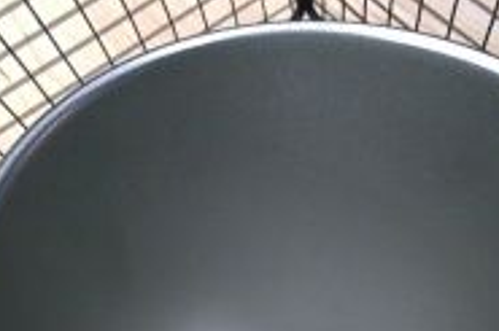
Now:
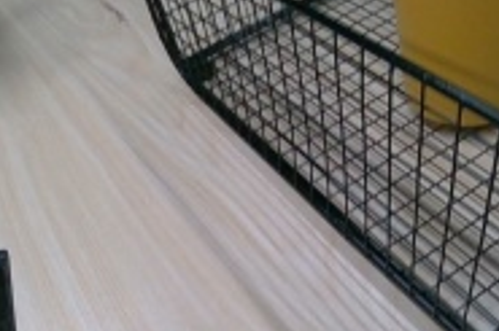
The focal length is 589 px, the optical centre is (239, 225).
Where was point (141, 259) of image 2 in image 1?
out of view
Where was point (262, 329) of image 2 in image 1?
out of view
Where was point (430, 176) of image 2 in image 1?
out of view
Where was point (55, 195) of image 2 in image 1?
out of view
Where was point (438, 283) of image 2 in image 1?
out of view
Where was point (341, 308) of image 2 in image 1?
out of view
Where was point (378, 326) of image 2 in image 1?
out of view
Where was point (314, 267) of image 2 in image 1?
out of view
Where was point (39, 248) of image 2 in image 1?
out of view
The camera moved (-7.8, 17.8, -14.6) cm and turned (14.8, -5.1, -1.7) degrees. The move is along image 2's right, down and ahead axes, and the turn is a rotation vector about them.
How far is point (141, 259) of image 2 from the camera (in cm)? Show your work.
In image 1: out of view, so can't triangulate
Depth by eye ≈ 27.5 cm
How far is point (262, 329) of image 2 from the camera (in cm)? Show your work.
In image 1: out of view, so can't triangulate
Depth by eye ≈ 23.7 cm
